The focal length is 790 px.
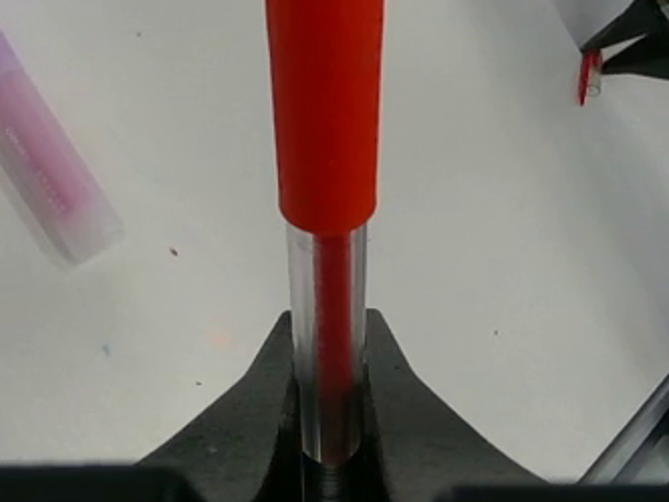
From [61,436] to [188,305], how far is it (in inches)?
2.76

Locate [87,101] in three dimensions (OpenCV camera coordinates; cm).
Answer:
(-10.0, -6.0, 31.7)

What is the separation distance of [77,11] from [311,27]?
0.29m

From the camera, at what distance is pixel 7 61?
11.33 inches

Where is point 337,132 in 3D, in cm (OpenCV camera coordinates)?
(0.0, -1.1, 7.3)

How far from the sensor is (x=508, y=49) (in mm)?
478

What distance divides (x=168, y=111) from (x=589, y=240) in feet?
0.89

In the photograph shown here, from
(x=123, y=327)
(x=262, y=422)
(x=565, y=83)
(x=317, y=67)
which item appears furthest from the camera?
(x=565, y=83)

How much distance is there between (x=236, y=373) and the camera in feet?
1.07

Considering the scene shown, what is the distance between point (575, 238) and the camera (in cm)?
47.0

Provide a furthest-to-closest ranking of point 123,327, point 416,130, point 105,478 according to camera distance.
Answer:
point 416,130
point 123,327
point 105,478

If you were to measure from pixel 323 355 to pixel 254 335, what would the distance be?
240mm

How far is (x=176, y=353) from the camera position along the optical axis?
31.3 cm

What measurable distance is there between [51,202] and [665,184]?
41.6 centimetres

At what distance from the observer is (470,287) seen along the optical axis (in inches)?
16.19

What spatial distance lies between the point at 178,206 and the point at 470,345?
6.55 inches

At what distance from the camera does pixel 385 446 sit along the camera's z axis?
8.7 cm

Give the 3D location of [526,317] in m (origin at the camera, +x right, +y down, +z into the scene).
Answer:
(0.104, 0.036, 0.430)

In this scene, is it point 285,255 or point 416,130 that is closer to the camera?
point 285,255

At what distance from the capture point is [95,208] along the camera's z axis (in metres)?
0.30

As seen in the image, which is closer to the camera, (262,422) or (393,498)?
(393,498)

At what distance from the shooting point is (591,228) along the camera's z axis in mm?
481

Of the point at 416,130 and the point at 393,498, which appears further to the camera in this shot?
the point at 416,130
